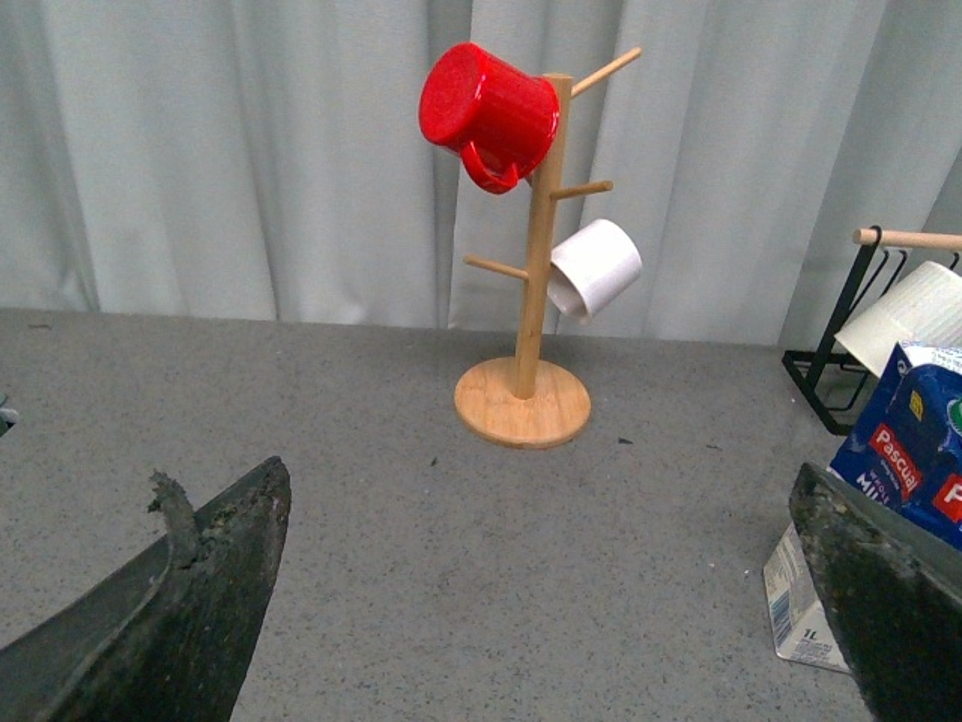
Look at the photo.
**Question:** What's the remaining forward stroke to the red mug at (484, 110)? Tell me briefly.
**Answer:** Looks like 12.8 in.

**Question:** wrist view, how much up or down to line the jaws with the red mug at (484, 110)? Tell me briefly.
**Answer:** Target offset 0.9 in up.

**Question:** How far do I shift left or right to line up with the red mug at (484, 110)? Tell me briefly.
**Answer:** For the red mug at (484, 110): 0.2 in left.

